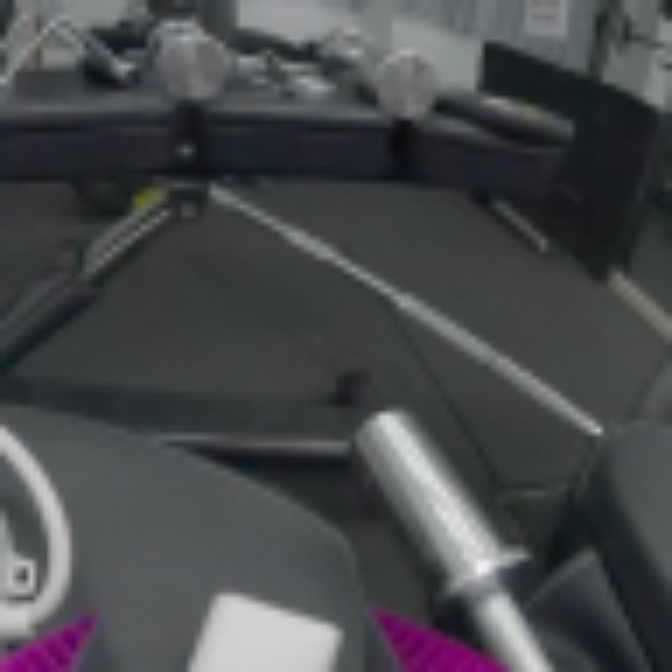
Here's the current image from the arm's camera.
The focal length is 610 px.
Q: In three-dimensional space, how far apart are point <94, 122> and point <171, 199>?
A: 0.17 m
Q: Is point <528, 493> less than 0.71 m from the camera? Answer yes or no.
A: no
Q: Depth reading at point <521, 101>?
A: 2.48 m
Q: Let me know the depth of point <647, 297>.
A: 2.15 m
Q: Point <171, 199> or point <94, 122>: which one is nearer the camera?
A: point <94, 122>
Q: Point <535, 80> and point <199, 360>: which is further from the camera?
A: point <535, 80>
